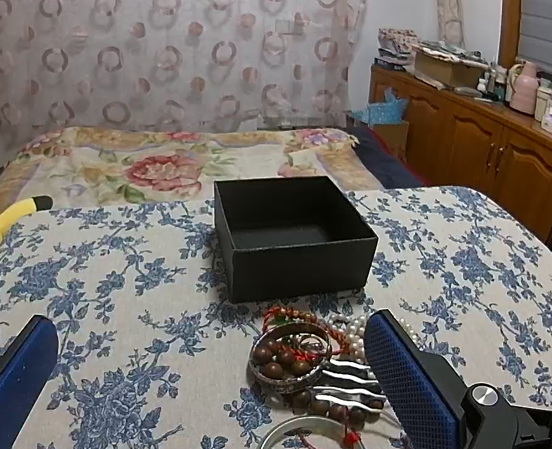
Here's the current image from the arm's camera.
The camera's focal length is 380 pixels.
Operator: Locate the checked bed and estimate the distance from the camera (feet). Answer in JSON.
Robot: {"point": null, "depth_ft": null}
Operator: Point to a blue-flowered tablecloth. Answer in JSON.
Robot: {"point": [113, 296]}
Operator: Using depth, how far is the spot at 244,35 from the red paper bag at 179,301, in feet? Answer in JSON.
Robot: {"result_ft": null}
Operator: Please report the distance between the lens and the spot at 533,217. (in feet) Answer in JSON.
Robot: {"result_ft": 4.1}
Operator: Is a bed in the frame? Answer in JSON.
Robot: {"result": true}
